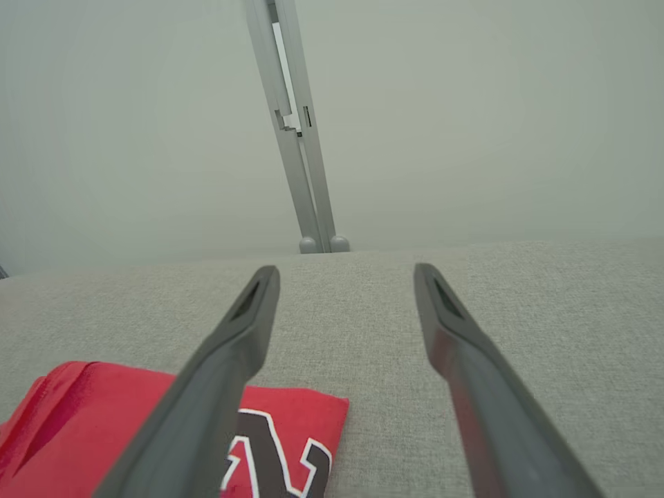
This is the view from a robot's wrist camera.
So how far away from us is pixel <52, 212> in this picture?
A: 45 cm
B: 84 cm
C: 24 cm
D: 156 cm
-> B: 84 cm
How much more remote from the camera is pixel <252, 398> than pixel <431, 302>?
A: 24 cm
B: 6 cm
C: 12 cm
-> C: 12 cm
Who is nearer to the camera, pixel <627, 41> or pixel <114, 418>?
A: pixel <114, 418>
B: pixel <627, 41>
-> A: pixel <114, 418>
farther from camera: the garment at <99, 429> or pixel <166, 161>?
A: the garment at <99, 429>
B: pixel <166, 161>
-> B: pixel <166, 161>
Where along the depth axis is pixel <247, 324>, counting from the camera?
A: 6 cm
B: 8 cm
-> B: 8 cm
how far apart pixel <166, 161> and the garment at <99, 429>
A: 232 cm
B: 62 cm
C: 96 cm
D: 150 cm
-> B: 62 cm
